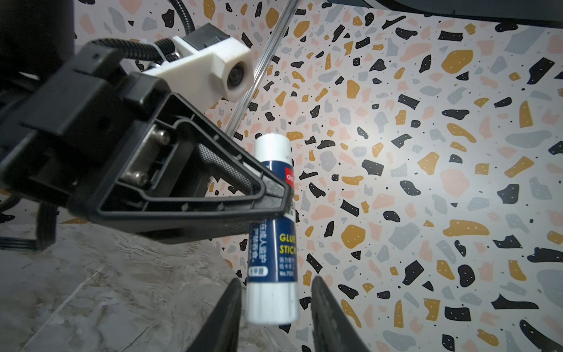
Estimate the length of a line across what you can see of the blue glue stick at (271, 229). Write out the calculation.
Actual span ≈ 2.2 cm
Edges: (252, 229), (295, 229)
Span in the image = 295 − 252 = 43 px
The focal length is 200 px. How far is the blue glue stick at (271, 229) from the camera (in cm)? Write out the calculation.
Distance from the camera = focal length × actual span / span in the image = 200 × 2.2 / 43 = 10.2 cm
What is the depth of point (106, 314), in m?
0.373
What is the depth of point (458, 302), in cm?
42.3
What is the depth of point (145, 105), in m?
0.092
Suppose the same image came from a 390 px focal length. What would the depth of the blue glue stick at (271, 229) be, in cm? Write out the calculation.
Distance from the camera = focal length × actual span / span in the image = 390 × 2.2 / 43 = 20.0 cm
